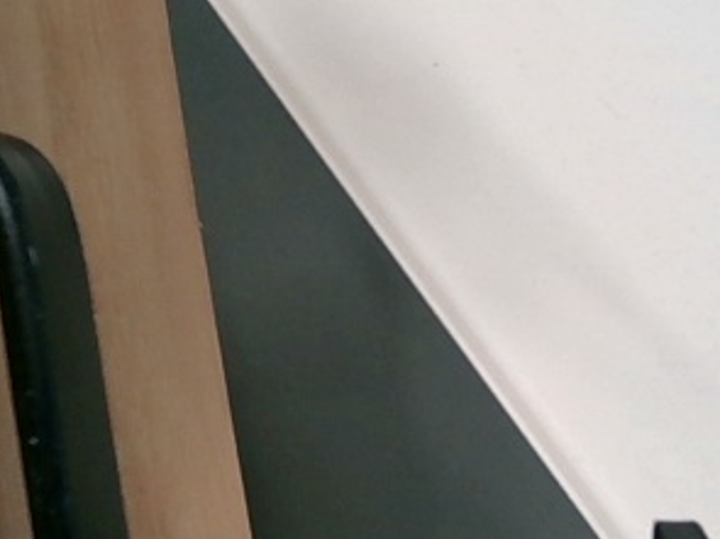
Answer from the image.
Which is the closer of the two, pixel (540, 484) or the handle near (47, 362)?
Out of pixel (540, 484) and the handle near (47, 362), closest to the camera is the handle near (47, 362).
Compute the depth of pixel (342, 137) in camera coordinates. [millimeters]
In camera coordinates, pixel (342, 137) has a depth of 404 millimeters.
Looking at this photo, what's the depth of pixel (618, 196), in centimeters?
In camera coordinates, pixel (618, 196) has a depth of 36 centimeters.
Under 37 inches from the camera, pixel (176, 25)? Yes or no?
yes
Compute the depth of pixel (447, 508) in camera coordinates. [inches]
The camera sees pixel (447, 508) at a depth of 16 inches.
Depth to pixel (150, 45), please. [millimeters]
In camera coordinates, pixel (150, 45) has a depth of 268 millimeters.
